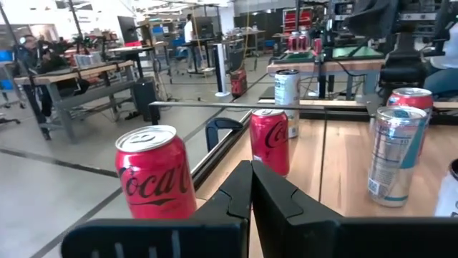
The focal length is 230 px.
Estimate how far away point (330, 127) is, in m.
0.591
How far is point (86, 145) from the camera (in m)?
2.890
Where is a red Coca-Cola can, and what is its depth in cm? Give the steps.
Location: (152, 158)
Endpoints: (121, 182), (188, 167)
Size in the image = sqrt((188 - 121)^2 + (182 - 167)^2) = 69 px
Physical size ≈ 5.9 cm
Depth = focal length * physical size / size in the image = 230 * 5.9 / 69 = 19.7 cm
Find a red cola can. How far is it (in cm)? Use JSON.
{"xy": [411, 97], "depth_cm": 38.9}
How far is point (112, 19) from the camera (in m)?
4.166
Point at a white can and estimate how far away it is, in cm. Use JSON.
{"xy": [446, 200], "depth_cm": 14.9}
